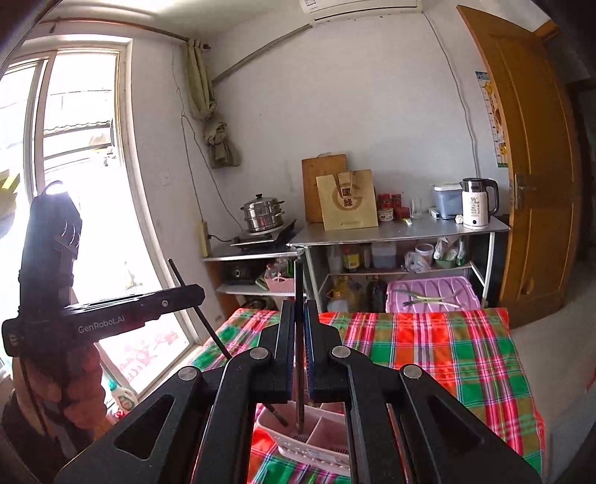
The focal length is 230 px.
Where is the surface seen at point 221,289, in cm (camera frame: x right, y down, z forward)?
(-54.2, 28.2, 157.5)

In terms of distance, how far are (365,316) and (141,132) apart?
1482 millimetres

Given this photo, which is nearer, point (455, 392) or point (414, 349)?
point (455, 392)

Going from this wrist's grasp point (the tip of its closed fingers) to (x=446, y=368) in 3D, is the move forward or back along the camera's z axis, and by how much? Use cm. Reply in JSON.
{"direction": "forward", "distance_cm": 20.2}

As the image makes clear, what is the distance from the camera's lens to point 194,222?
1417mm

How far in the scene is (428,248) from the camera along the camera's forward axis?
1321 mm

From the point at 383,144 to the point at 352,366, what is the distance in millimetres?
1503

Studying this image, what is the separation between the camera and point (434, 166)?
1196 mm

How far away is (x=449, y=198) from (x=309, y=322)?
1315mm

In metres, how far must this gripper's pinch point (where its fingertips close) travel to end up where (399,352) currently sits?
0.40

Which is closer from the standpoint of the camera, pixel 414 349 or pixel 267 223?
pixel 414 349

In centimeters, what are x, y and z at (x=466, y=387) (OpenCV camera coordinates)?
(30.6, 24.7, 26.9)

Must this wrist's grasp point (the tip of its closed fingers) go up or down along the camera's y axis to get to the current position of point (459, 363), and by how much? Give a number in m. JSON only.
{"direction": "down", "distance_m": 0.188}

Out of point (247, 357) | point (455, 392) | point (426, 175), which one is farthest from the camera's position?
point (426, 175)

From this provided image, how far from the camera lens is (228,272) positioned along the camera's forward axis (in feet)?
5.29

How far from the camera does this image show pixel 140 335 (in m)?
1.72

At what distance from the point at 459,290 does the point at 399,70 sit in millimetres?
1421

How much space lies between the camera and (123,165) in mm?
1014

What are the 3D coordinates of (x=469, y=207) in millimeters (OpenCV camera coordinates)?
(828, -200, 850)

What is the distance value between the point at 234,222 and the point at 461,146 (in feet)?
5.79

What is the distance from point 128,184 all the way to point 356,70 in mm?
1610

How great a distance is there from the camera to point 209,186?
153.4 cm

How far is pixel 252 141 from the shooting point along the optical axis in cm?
157.0

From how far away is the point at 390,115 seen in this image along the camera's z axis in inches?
46.69

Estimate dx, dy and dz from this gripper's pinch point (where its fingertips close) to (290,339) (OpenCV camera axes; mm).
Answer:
(-3, 0, -40)

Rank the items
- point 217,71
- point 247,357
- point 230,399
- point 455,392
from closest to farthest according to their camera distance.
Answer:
point 230,399, point 247,357, point 455,392, point 217,71
